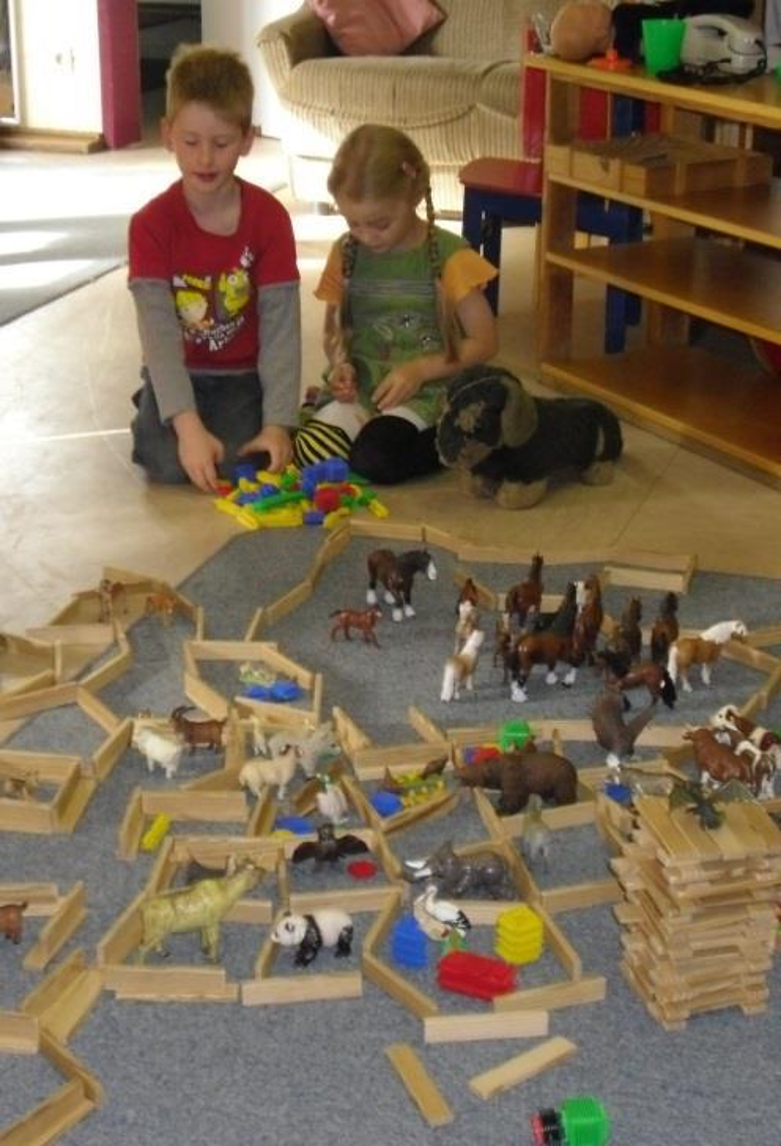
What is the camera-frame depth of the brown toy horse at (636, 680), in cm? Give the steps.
Edge pixels: (597, 663), (676, 691)
True span across the view ≈ 9.6 cm
Span in pixels = √((676 − 597)² + (691 − 663)²) = 84 px
Focal length ≈ 1680 px
Distance from the camera = focal length × true span ÷ span in pixels = 1680 × 9.6 ÷ 84 = 192.0 cm
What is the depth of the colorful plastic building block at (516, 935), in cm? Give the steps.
Edge pixels: (519, 904), (519, 967)
True span across the view ≈ 5.7 cm
Span in pixels = 967 − 904 = 63 px
Distance from the camera = focal length × true span ÷ span in pixels = 1680 × 5.7 ÷ 63 = 152.0 cm
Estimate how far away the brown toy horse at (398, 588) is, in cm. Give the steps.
Edge pixels: (401, 551), (401, 621)
True span across the view ≈ 9.0 cm
Span in pixels = 621 − 551 = 70 px
Distance from the camera = focal length × true span ÷ span in pixels = 1680 × 9.0 ÷ 70 = 216.0 cm
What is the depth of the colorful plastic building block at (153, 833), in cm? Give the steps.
Edge pixels: (165, 814), (144, 852)
True span across the view ≈ 4.4 cm
Span in pixels = √((165 − 144)² + (852 − 814)²) = 43 px
Distance from the camera = focal length × true span ÷ span in pixels = 1680 × 4.4 ÷ 43 = 171.9 cm
